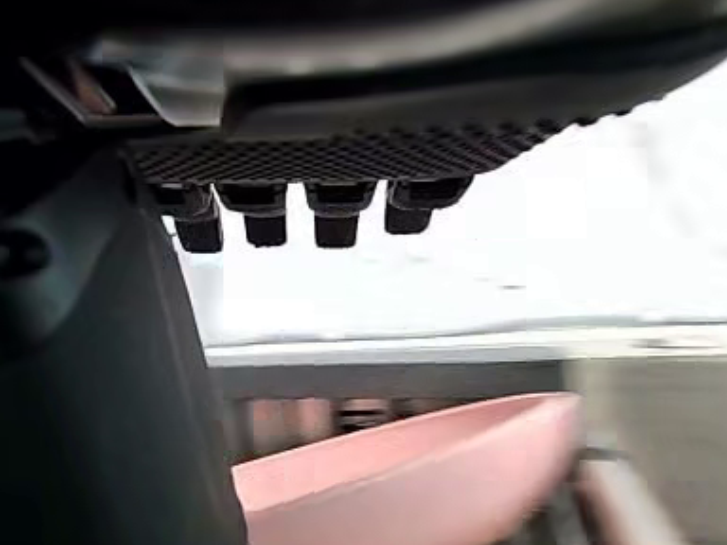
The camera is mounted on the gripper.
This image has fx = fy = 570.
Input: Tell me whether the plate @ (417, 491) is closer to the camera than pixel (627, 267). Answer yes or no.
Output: Yes
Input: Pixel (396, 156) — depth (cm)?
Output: Around 8.4cm.
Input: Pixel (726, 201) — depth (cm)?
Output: That's 36.4cm.
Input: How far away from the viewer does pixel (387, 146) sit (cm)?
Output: 8.0cm, roughly.
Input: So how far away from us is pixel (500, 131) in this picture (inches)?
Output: 3.0in from the camera.
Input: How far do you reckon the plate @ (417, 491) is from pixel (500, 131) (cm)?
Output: About 7.8cm.
